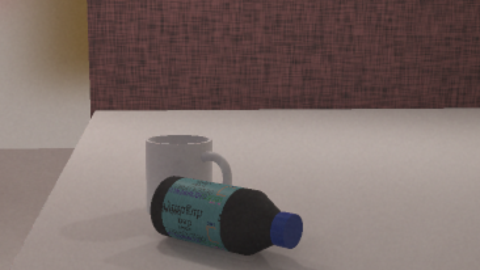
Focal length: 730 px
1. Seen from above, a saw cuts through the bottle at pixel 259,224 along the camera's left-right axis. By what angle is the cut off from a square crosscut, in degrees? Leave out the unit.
53
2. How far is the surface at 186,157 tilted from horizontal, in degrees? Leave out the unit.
90
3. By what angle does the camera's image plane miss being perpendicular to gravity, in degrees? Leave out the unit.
82
